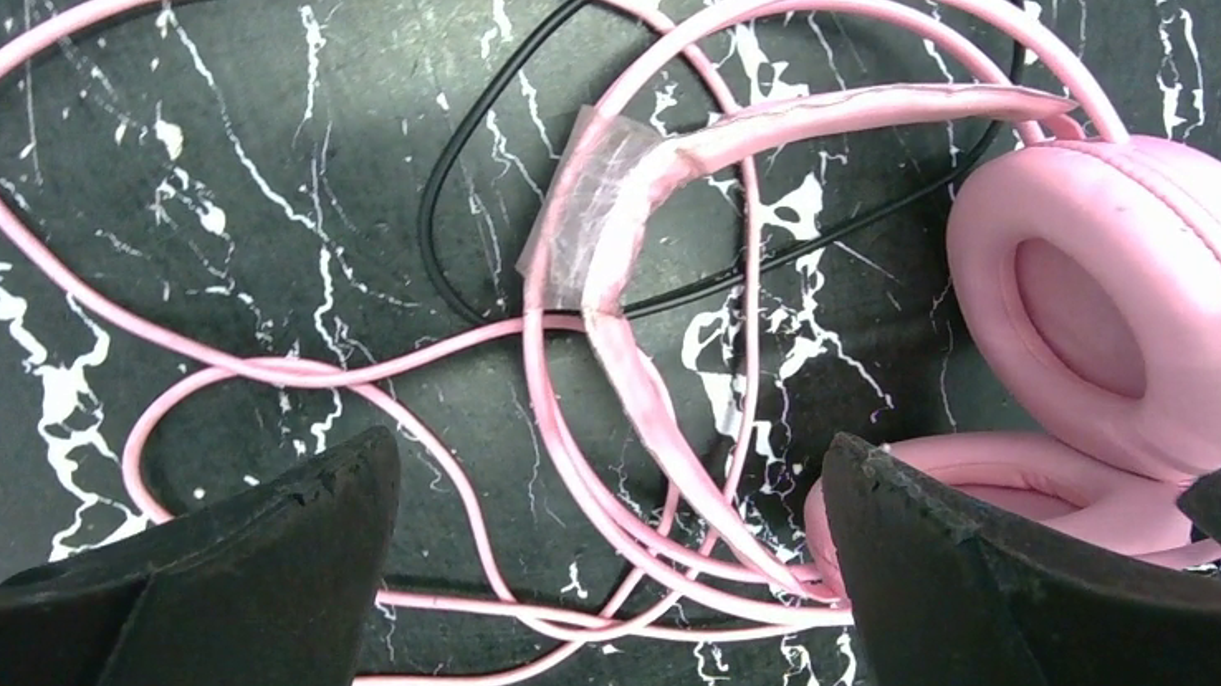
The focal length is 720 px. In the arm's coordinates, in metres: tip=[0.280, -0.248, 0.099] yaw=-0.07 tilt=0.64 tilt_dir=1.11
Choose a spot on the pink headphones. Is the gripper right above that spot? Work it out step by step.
Pink headphones: at (1137, 280)
Where the gripper would land: (557, 369)
Gap right in the image ≈ 0.132 m
Gap up in the image ≈ 0.029 m
Image right, in the arm's axes = (cos(yaw), sin(yaw)) = (cos(-0.07), sin(-0.07)) = (0.998, -0.070)
Image up, in the arm's axes = (-sin(yaw), cos(yaw)) = (0.070, 0.998)
Move = gap right × image right + gap up × image up = 0.132 × (0.998, -0.070) + 0.029 × (0.070, 0.998) = (0.134, 0.020) m
Goal = tip + move = (0.280, -0.248) + (0.134, 0.020) = (0.414, -0.228) m
Distance to move = √(0.134² + 0.020²) = 0.135 m
Lined up (within 0.02 m)? 0.135 ≥ 0.02, so no
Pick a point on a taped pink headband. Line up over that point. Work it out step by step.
Taped pink headband: at (675, 159)
Where the gripper would land: (557, 369)
Gap right in the image ≈ 0.025 m
Gap up in the image ≈ 0.057 m
Image right, in the arm's axes = (cos(yaw), sin(yaw)) = (cos(-0.07), sin(-0.07)) = (0.998, -0.070)
Image up, in the arm's axes = (-sin(yaw), cos(yaw)) = (0.070, 0.998)
Move = gap right × image right + gap up × image up = 0.025 × (0.998, -0.070) + 0.057 × (0.070, 0.998) = (0.029, 0.055) m
Goal = tip + move = (0.280, -0.248) + (0.029, 0.055) = (0.309, -0.193) m
Distance to move = √(0.029² + 0.055²) = 0.062 m
Lined up before moving (within 0.02 m)? 0.062 ≥ 0.02, so no
